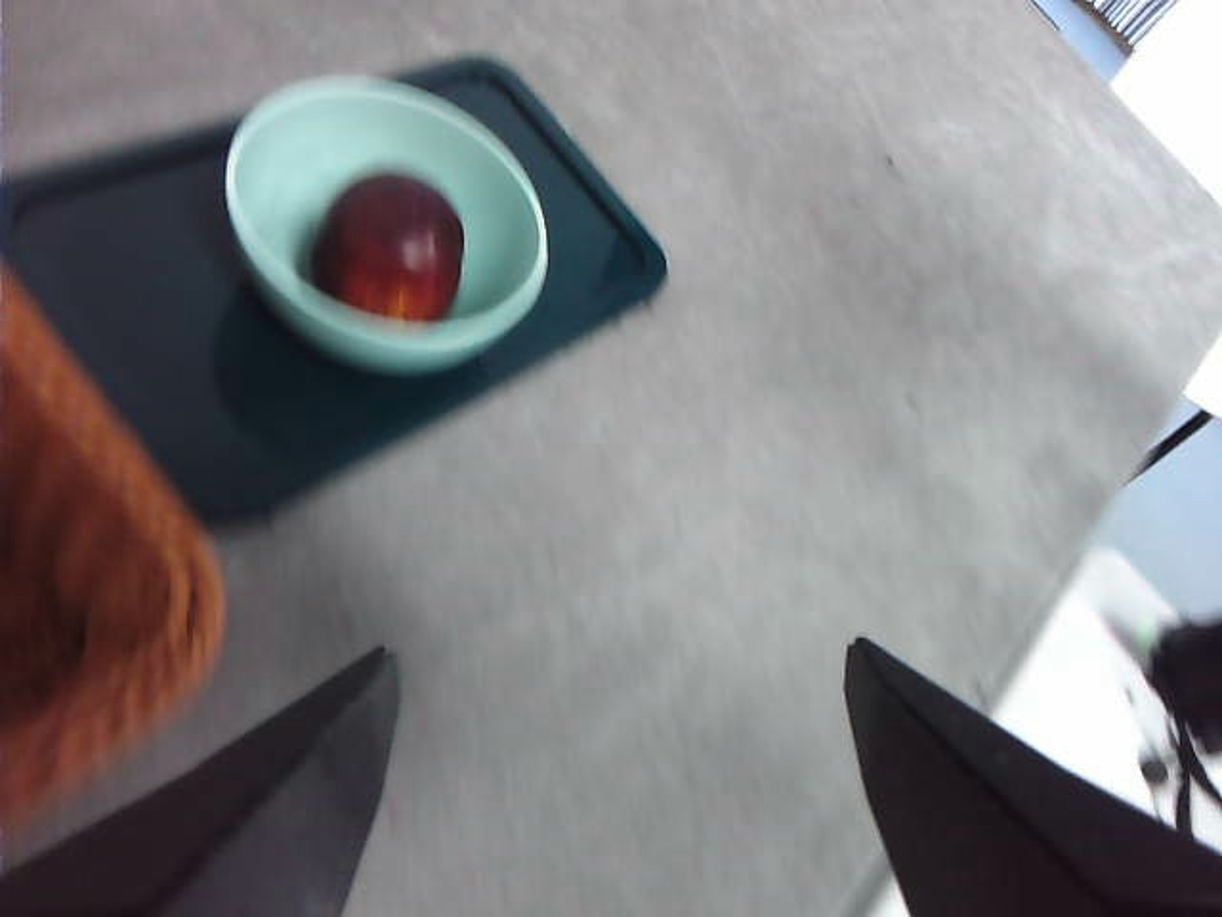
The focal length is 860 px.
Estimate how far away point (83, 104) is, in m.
0.367
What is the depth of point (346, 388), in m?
0.356
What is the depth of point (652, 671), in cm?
35.8
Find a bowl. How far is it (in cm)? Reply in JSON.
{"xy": [489, 180], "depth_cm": 37.8}
